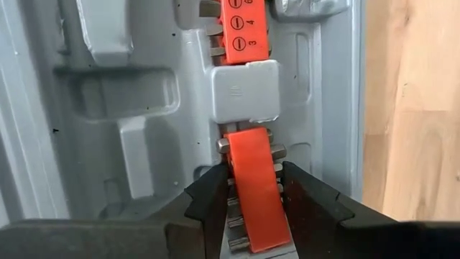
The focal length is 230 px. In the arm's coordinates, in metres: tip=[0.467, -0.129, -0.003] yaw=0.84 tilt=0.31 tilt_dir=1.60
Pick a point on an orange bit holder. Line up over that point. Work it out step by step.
Orange bit holder: at (256, 201)
Spot straight below the gripper: (253, 172)
Offset right in the picture ≈ -0.005 m
Offset up in the picture ≈ -0.006 m
Picture right, in the arm's axes = (cos(yaw), sin(yaw)) = (cos(0.84), sin(0.84)) = (0.667, 0.745)
Picture up, in the arm's axes = (-sin(yaw), cos(yaw)) = (-0.745, 0.667)
Move = offset right * picture right + offset up * picture up = -0.005 * (0.667, 0.745) + (-0.006) * (-0.745, 0.667) = (0.001, -0.008) m
Target = tip + move = (0.467, -0.129) + (0.001, -0.008) = (0.468, -0.137) m
Distance to move = sqrt(0.001^2 + (-0.008)^2) = 0.008 m
Lined up to begin with (within 0.02 m)? 0.008 < 0.02, so yes
